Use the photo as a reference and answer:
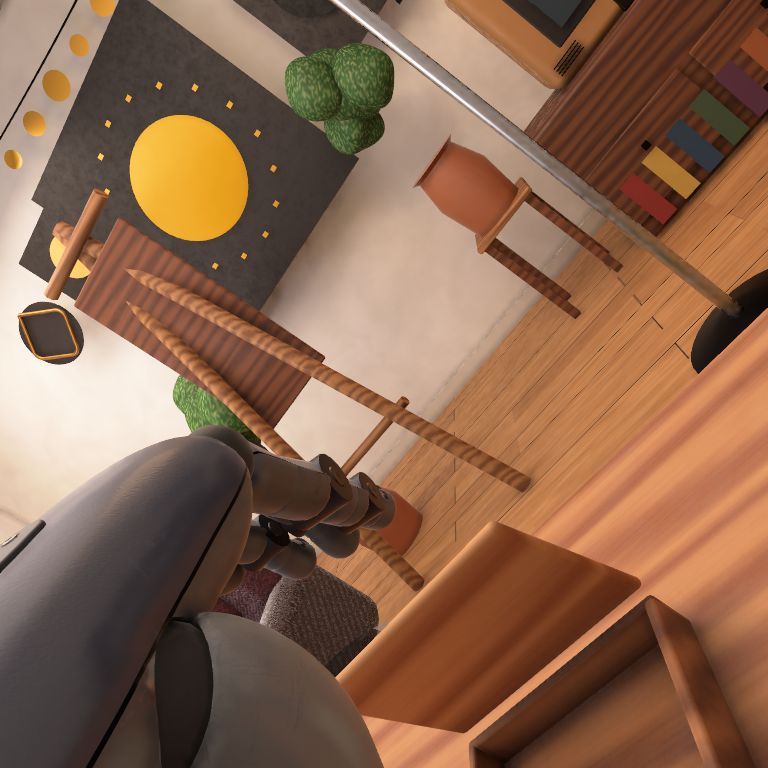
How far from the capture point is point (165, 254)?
99.12 inches

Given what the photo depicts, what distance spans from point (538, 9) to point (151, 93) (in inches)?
75.60

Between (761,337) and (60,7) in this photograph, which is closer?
(761,337)

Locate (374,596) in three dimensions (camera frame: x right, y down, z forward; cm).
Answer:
(-4.7, 105.5, 324.9)

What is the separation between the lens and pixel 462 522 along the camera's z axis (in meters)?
2.854

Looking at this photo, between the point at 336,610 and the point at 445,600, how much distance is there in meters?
2.006

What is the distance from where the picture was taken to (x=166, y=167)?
3439 mm

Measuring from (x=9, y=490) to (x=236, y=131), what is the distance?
3.178m

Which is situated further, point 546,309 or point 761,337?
point 546,309

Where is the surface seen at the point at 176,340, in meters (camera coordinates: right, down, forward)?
(-0.839, -0.176, 2.646)

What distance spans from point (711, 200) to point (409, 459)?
2265 millimetres

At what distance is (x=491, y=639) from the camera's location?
405 millimetres

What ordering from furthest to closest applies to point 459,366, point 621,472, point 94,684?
point 459,366 > point 621,472 > point 94,684

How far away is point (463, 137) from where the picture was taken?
3.487m

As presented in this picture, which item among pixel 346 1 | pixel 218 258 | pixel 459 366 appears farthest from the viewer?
pixel 459 366

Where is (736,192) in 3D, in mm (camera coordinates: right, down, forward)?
(1328, -721, 2464)

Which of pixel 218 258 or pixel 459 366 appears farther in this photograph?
pixel 459 366

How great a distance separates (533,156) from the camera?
1.750 metres

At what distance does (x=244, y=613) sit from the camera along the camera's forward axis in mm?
2301

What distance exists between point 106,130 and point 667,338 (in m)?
2.911

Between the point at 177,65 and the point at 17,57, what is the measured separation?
101.7 cm

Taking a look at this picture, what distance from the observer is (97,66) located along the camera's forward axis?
10.729ft

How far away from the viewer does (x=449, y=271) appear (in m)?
3.791
